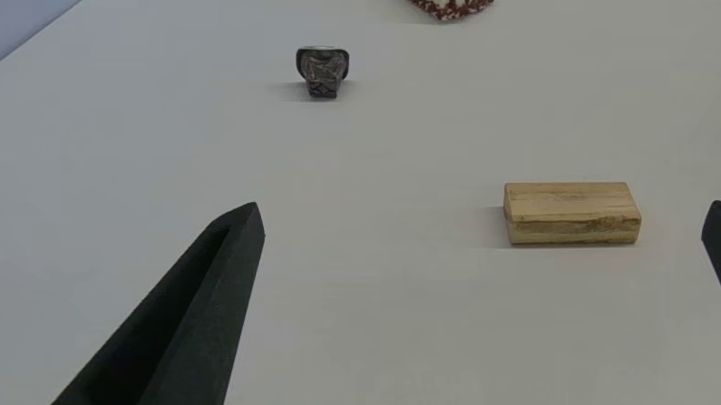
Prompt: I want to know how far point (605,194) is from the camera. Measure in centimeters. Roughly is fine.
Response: Approximately 27 centimeters.

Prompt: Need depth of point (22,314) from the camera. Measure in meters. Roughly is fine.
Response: Depth: 0.26 meters.

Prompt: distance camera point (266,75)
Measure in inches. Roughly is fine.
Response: 17 inches from the camera.

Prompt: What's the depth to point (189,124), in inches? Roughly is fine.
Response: It's roughly 15 inches from the lens.

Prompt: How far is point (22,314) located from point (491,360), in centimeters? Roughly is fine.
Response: Looks like 19 centimeters.

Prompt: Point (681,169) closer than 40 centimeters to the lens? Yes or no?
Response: Yes.

